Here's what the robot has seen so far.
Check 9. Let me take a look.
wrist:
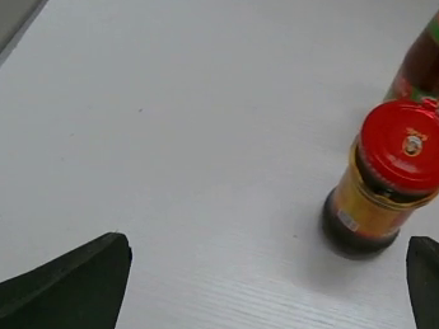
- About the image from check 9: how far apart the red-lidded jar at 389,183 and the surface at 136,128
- 24.7 centimetres
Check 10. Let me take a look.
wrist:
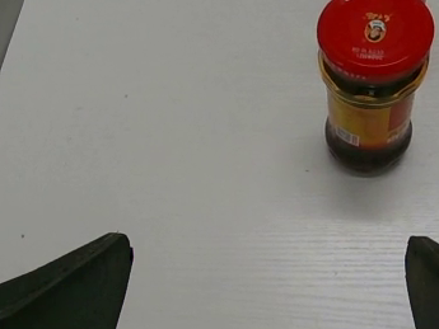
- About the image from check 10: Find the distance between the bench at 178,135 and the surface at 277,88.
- 9.4 centimetres
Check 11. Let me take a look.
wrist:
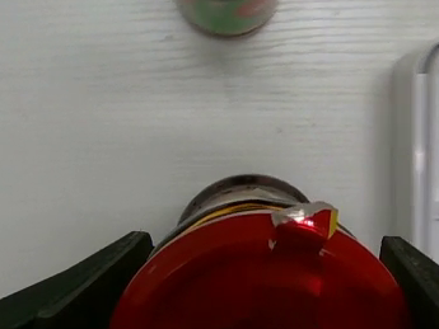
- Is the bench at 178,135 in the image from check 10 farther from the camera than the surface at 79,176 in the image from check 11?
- yes
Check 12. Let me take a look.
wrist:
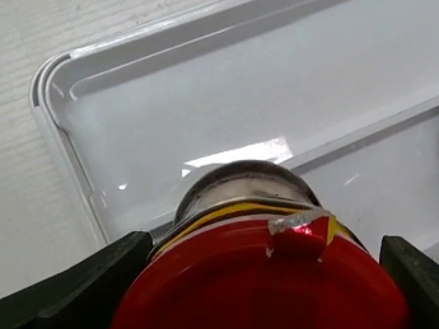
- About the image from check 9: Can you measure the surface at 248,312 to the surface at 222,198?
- 9.9 centimetres
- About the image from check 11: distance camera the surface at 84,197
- 27.1 centimetres
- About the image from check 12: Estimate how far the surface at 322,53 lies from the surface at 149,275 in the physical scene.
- 19.6 centimetres
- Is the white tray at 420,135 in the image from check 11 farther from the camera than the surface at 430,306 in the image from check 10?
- yes
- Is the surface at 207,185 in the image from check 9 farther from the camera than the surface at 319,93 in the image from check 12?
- yes
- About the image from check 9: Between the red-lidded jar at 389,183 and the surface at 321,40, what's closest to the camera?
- the red-lidded jar at 389,183
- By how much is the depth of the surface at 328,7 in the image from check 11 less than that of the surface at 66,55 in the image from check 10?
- 24.9 centimetres
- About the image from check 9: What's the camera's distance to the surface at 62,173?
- 43.8 centimetres
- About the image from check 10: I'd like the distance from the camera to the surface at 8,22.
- 59.0 centimetres
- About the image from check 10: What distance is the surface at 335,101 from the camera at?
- 31.3 centimetres
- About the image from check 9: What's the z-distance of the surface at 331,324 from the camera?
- 37.5 centimetres
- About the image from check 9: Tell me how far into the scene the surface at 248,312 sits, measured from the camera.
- 38.0 centimetres
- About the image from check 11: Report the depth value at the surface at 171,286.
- 9.6 centimetres
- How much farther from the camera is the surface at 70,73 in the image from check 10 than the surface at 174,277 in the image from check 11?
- 40.2 centimetres
